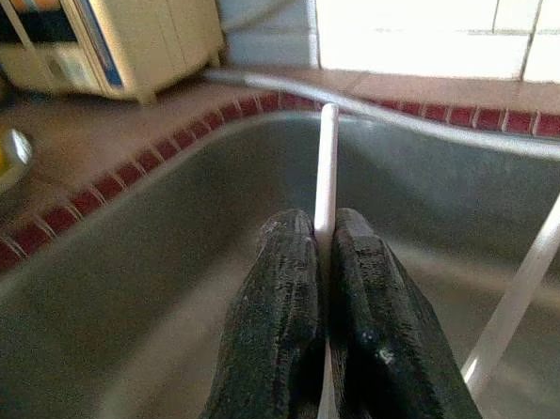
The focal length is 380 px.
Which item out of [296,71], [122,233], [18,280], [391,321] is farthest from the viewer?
[296,71]

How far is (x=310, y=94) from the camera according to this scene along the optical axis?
0.34m

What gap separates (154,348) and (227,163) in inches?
6.88

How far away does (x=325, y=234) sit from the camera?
84 mm

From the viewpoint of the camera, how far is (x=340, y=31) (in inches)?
14.65

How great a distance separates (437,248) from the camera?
1.105 feet

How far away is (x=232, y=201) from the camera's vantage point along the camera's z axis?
37.3 cm

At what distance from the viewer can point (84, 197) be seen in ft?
0.87

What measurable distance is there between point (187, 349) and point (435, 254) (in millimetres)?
239

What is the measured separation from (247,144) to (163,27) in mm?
134

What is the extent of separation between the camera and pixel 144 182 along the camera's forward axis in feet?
0.96

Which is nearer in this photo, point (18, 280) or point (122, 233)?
point (18, 280)

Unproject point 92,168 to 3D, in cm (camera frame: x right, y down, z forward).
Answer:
(-14.5, -3.2, 29.3)

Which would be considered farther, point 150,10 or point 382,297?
point 150,10

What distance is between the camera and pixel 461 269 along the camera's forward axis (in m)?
0.33

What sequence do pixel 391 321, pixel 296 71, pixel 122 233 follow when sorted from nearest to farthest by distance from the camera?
1. pixel 391 321
2. pixel 122 233
3. pixel 296 71

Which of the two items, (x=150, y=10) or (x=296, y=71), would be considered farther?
(x=296, y=71)

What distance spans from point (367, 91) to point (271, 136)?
0.10m

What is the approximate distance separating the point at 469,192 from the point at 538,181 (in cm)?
4.7

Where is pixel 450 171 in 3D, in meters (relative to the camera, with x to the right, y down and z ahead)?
(0.131, -0.029, 0.288)

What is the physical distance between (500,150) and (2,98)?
50.3 centimetres

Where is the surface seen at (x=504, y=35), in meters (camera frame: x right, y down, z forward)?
(0.184, -0.143, 0.304)

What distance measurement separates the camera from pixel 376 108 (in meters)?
0.31
